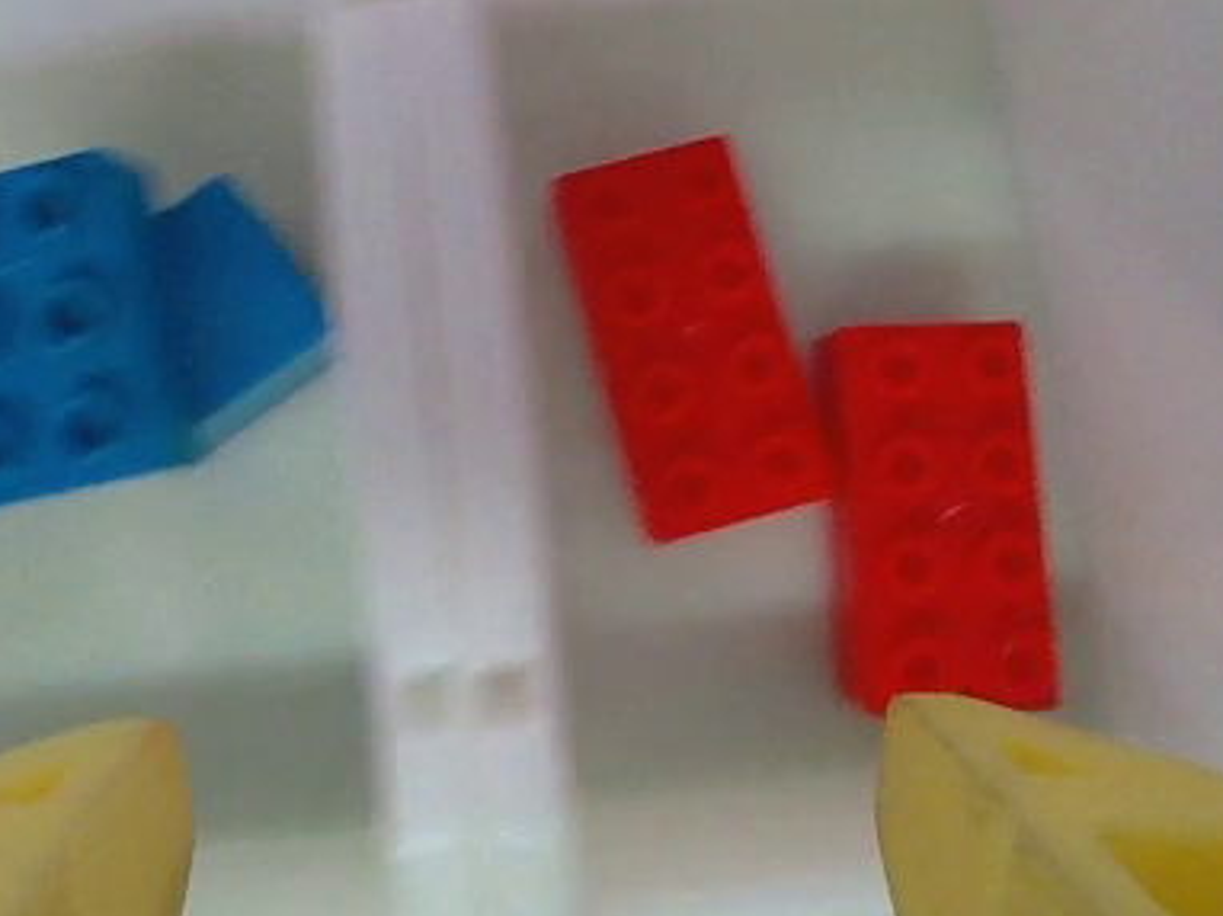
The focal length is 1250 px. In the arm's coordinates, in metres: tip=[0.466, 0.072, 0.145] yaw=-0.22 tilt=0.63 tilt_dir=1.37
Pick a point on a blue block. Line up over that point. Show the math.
Blue block: pixel (56, 363)
Spot straight below the gripper: (535, 682)
Offset right in the image ≈ -0.068 m
Offset up in the image ≈ 0.041 m
Image right, in the arm's axes = (cos(yaw), sin(yaw)) = (cos(-0.22), sin(-0.22)) = (0.976, -0.218)
Image up, in the arm's axes = (-sin(yaw), cos(yaw)) = (0.218, 0.976)
Move = offset right × image right + offset up × image up = -0.068 × (0.976, -0.218) + 0.041 × (0.218, 0.976) = (-0.057, 0.055) m
New position = tip + move = (0.466, 0.072) + (-0.057, 0.055) = (0.409, 0.127) m
Distance to move = √((-0.057)² + 0.055²) = 0.079 m
Lined up already (within 0.02 m)? 0.079 ≥ 0.02, so no
